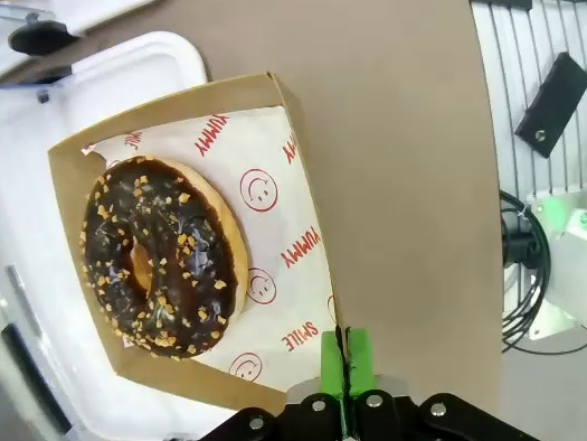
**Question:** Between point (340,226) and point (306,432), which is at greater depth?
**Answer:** Point (340,226).

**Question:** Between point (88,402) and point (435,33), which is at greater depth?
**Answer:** Point (88,402).

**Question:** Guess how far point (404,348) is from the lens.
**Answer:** 0.428 metres.

